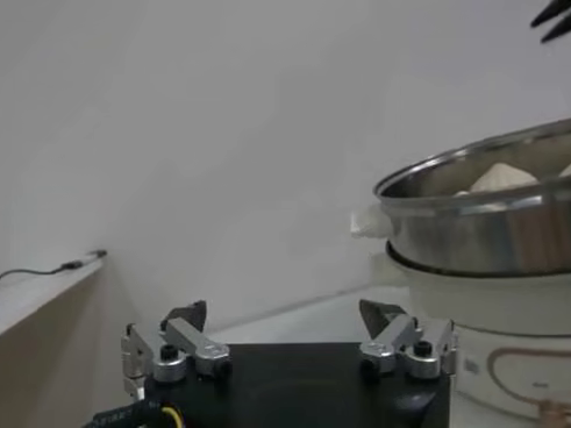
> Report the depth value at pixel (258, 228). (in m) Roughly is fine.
About 0.72 m.
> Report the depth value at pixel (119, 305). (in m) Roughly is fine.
About 0.74 m.
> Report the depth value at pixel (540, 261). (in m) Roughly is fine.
About 0.29 m.
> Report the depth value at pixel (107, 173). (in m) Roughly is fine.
About 0.70 m.
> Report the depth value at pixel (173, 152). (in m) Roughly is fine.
About 0.69 m.
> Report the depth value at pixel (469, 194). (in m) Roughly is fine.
About 0.31 m.
